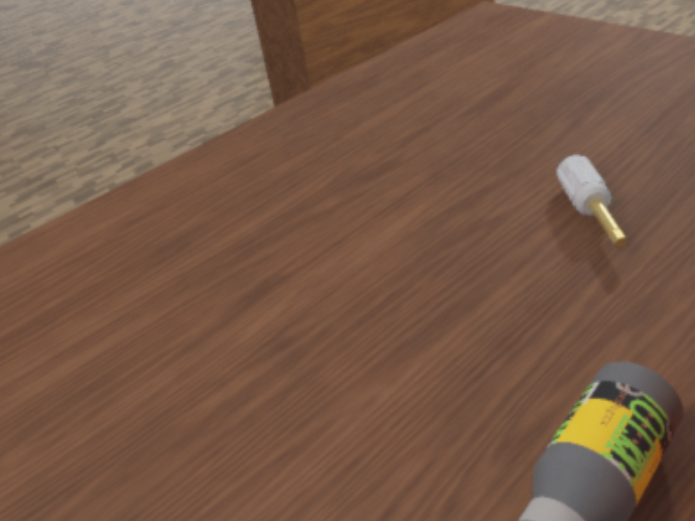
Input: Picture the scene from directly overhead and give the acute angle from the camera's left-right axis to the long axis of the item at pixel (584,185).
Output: 86°
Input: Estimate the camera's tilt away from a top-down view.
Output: 53°
